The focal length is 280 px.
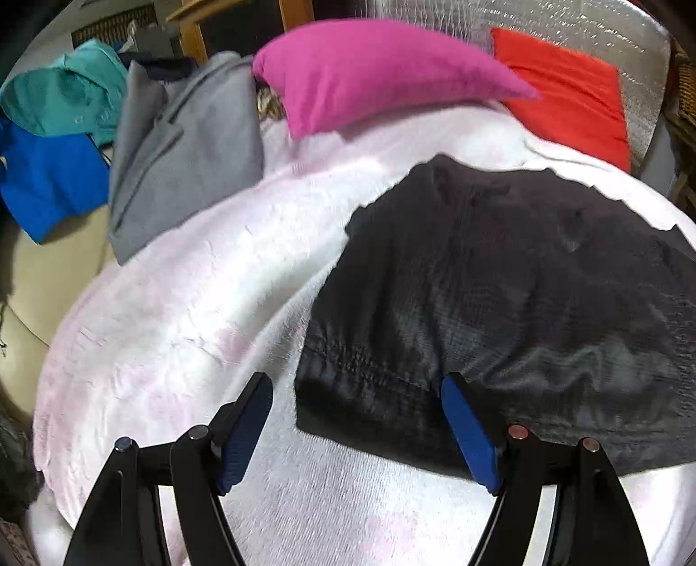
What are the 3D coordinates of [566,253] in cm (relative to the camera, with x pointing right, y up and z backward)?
(15.0, 2.4, -14.7)

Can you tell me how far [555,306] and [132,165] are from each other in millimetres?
543

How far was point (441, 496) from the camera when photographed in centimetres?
11.3

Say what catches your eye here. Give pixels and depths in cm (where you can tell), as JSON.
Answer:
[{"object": "white-covered bed", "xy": [182, 310], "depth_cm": 23.2}, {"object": "pink pillow", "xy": [377, 70], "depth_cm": 24.5}, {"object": "red pillow", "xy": [567, 97]}, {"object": "black garment", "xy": [513, 301], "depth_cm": 12.8}]

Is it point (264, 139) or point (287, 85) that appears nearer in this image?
point (287, 85)

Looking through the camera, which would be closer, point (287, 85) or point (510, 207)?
point (510, 207)

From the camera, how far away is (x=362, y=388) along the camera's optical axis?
118 mm

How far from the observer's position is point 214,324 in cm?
20.9

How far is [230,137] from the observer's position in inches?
13.87

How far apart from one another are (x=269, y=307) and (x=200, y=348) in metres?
0.067

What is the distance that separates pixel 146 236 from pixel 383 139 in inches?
14.31

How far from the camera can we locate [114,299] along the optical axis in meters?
0.270

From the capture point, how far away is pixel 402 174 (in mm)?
343

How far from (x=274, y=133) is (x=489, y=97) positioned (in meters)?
0.345

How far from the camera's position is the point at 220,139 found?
34.9 centimetres

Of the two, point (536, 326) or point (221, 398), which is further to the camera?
point (221, 398)

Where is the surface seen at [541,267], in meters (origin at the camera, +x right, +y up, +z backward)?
(0.118, 0.012, -0.141)

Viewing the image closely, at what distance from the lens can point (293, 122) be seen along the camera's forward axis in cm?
26.4
